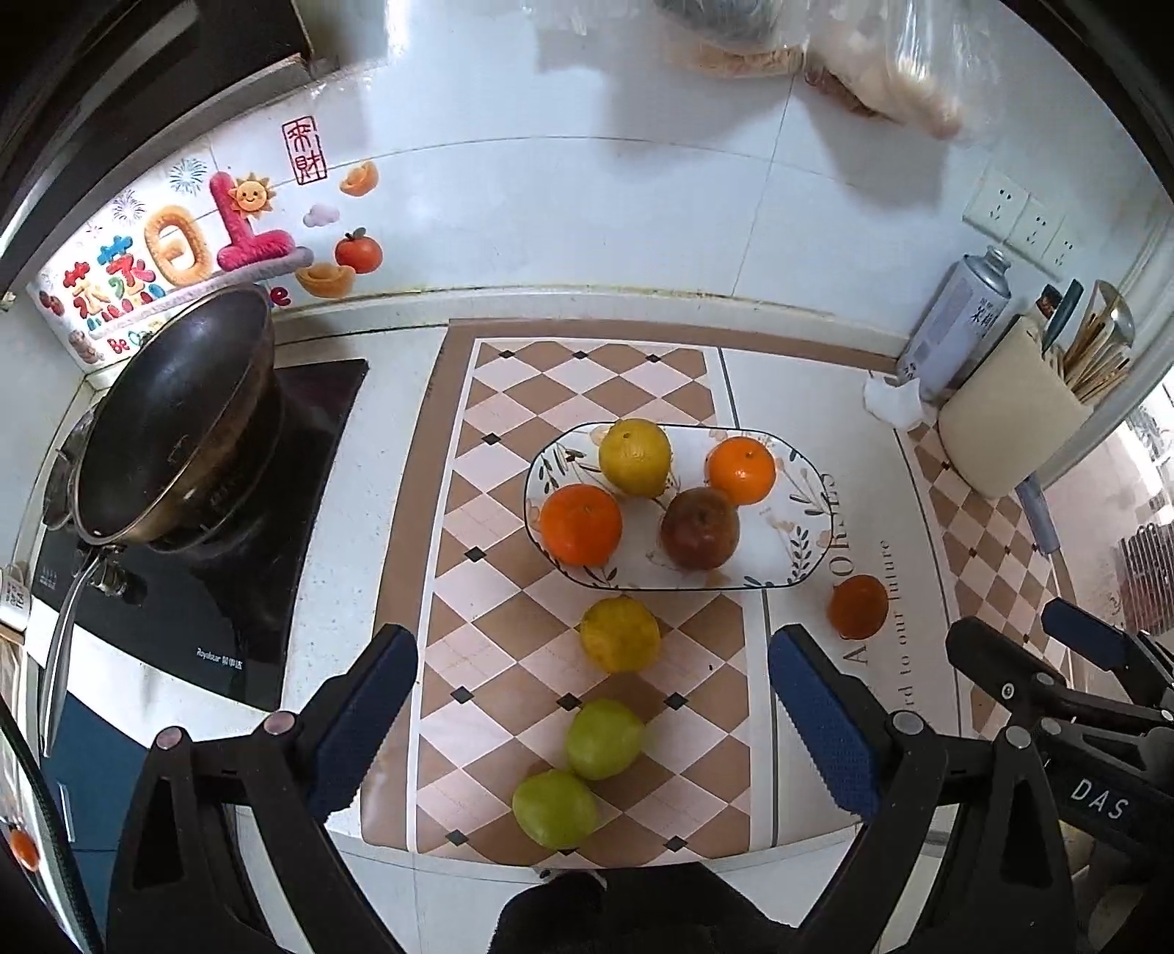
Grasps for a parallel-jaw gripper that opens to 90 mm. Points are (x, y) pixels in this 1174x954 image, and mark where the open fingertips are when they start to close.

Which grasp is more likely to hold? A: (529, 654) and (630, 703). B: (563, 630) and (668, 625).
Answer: B

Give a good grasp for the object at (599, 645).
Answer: [[570, 613], [666, 663]]

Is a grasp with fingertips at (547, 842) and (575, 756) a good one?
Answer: No

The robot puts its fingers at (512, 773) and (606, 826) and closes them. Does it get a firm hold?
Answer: Yes

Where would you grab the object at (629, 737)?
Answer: [[524, 752], [621, 799]]

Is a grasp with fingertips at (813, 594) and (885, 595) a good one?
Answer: Yes

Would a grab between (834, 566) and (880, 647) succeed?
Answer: Yes

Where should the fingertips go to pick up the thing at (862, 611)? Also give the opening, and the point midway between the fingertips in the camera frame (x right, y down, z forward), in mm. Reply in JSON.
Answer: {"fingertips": [[836, 573], [868, 649]], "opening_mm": 75, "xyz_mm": [229, 98, 335]}

